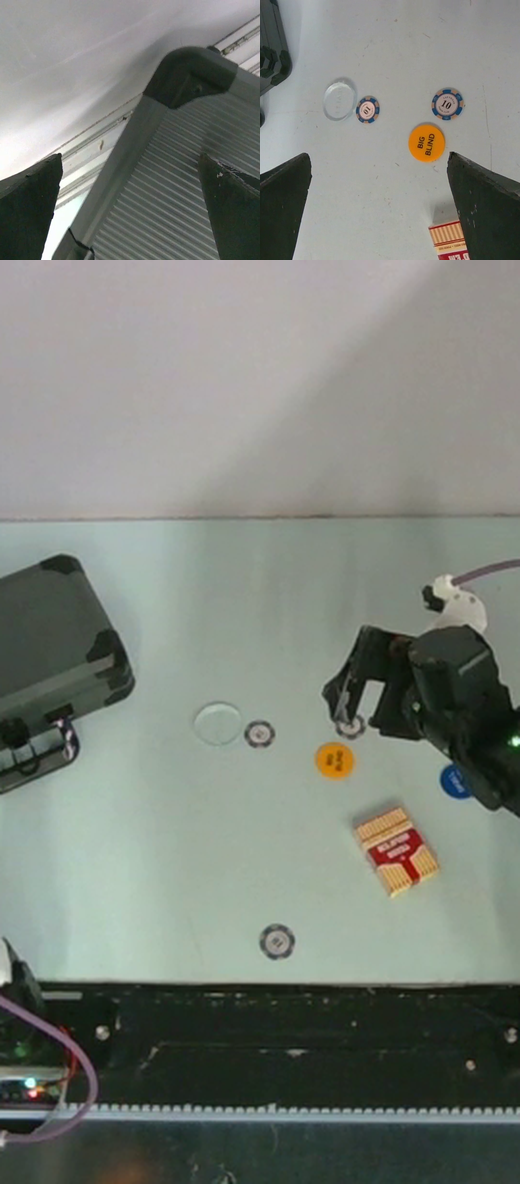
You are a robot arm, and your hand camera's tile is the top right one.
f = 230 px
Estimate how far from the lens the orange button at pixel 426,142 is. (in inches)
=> about 12.2 inches
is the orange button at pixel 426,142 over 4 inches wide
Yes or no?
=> no
